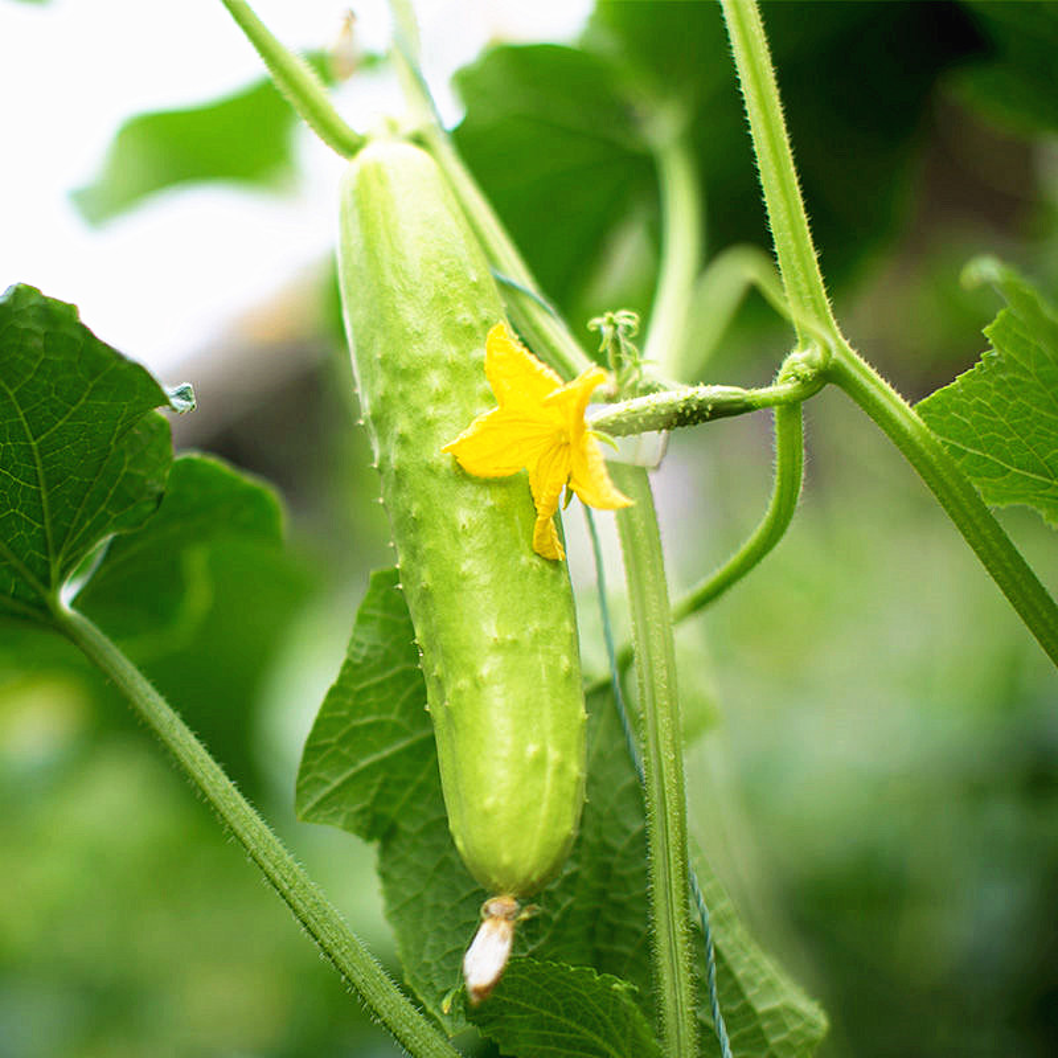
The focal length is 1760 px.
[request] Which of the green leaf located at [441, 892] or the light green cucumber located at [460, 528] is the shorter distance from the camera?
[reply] the light green cucumber
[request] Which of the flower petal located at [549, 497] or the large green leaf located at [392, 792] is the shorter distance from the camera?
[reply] the flower petal
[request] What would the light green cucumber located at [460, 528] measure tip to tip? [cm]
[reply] 12.9 cm
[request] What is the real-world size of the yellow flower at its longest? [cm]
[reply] 3.9 cm
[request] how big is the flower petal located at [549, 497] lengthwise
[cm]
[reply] 1.9 cm
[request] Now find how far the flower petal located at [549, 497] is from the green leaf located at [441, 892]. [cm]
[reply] 9.2 cm
